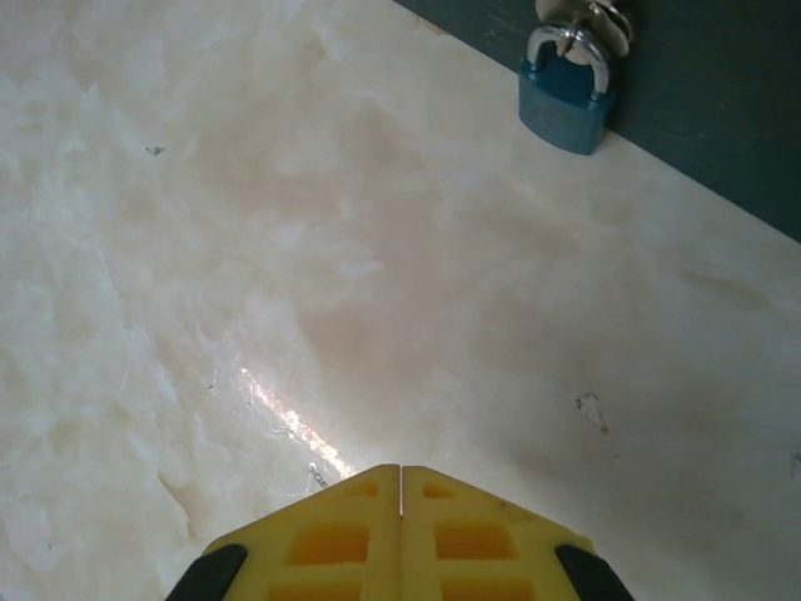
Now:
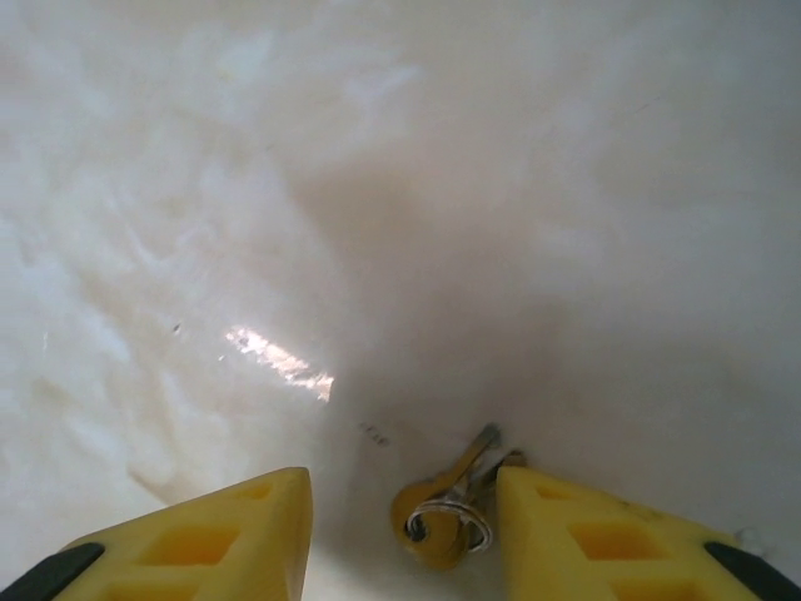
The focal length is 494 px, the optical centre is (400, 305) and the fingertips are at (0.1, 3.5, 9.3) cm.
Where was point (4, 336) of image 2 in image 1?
[99, 370]
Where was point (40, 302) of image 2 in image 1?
[128, 353]
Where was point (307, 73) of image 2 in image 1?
[320, 252]
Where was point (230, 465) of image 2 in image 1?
[227, 482]
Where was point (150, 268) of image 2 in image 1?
[203, 346]
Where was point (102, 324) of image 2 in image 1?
[164, 375]
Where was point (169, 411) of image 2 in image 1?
[194, 439]
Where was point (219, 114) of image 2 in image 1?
[264, 264]
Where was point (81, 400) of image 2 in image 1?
[139, 422]
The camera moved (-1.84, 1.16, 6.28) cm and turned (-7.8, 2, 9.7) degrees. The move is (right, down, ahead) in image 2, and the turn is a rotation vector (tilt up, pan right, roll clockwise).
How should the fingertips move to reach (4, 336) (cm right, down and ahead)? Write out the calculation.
Match in image 1: (99, 370)
Lens distortion: small
Without the rotation = (99, 370) rotated by (7.8, -2, -9.7) degrees = (90, 355)
Parallax in x = 90 - 4 = 86 px
Pixels from centre = 90 - 400 = -310 px
Depth = (focal length * move right - pixels from centre * move ahead) / parallax = (494 * (-1.84) - (-310) * 6.28) / 86 = (-908.96 - (-1946.8)) / 86 = 1037.84 / 86 = 12.1 cm
Right of the camera ~ -9.9 cm
Down from the camera ~ 0.8 cm
Offset = (right, down, depth) - fingertips = (-9.9, 0.8, 12.1) - (0.1, 3.5, 9.3) = (-10.0, -2.7, 2.8) cm
Is that point where the fingertips would close? no
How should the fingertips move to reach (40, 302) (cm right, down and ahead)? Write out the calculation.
Match in image 1: (128, 353)
Lens distortion: small
Without the rotation = (128, 353) rotated by (7.8, -2, -9.7) degrees = (115, 333)
Parallax in x = 115 - 40 = 75 px
Pixels from centre = 115 - 400 = -285 px
Depth = (focal length * move right - pixels from centre * move ahead) / parallax = (494 * (-1.84) - (-285) * 6.28) / 75 = (-908.96 - (-1789.8)) / 75 = 880.84 / 75 = 11.7 cm
Right of the camera ~ -8.7 cm
Down from the camera ~ -0.1 cm
Offset = (right, down, depth) - fingertips = (-8.7, -0.1, 11.7) - (0.1, 3.5, 9.3) = (-8.8, -3.6, 2.4) cm
Is that point where the fingertips would close? no
